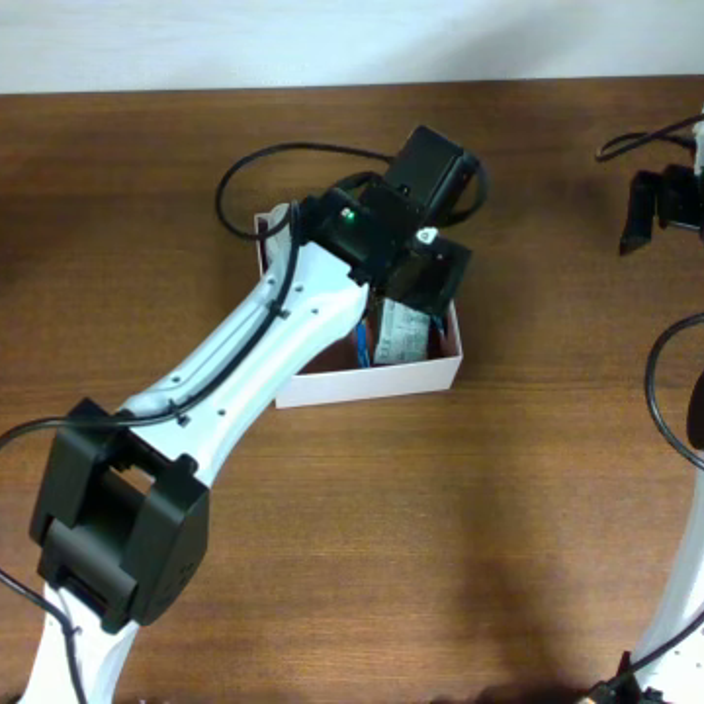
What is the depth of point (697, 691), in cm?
67.1
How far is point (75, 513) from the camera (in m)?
0.508
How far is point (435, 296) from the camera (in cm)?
76.0
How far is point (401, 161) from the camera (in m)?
0.636
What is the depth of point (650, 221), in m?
0.809
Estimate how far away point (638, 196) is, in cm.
81.2
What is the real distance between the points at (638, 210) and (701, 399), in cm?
22.8
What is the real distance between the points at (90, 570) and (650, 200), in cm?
58.9
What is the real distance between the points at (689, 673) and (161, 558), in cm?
42.8
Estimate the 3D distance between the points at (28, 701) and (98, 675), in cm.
8.0
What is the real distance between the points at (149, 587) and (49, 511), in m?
0.075
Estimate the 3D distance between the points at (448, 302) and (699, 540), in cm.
27.5
